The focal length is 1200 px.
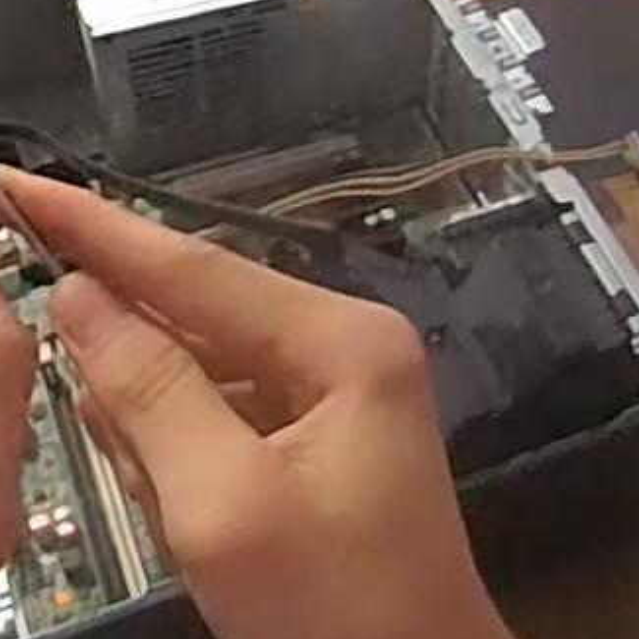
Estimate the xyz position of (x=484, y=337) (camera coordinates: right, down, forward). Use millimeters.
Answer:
(62, 7, 446)

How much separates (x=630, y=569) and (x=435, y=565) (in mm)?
282

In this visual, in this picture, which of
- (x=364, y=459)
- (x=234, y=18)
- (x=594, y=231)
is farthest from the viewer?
(x=234, y=18)

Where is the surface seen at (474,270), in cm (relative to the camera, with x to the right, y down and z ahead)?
(6.0, -1.9, 45.4)

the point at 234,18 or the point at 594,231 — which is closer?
the point at 594,231

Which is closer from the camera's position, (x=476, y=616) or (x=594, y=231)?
(x=476, y=616)

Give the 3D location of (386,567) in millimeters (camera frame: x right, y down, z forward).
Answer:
(13, 48, 234)

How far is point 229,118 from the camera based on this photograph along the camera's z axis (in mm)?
565

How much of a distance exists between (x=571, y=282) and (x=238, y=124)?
0.202 meters

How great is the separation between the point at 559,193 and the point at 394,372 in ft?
0.772

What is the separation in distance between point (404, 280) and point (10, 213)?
0.233 meters

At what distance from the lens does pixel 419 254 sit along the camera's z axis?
46.8cm

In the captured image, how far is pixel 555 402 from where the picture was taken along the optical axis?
16.66 inches

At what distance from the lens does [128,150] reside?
0.563 metres

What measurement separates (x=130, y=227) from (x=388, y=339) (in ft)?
0.190

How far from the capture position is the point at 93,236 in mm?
250

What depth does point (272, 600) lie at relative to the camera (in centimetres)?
23.0

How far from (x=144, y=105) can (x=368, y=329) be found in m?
0.330

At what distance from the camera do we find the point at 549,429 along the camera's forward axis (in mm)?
421

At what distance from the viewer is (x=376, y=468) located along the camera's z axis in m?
0.236

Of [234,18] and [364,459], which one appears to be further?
[234,18]

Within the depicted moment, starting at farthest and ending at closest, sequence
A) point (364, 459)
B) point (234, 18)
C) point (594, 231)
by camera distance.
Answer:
point (234, 18), point (594, 231), point (364, 459)

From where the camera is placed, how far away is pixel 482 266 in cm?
45.3
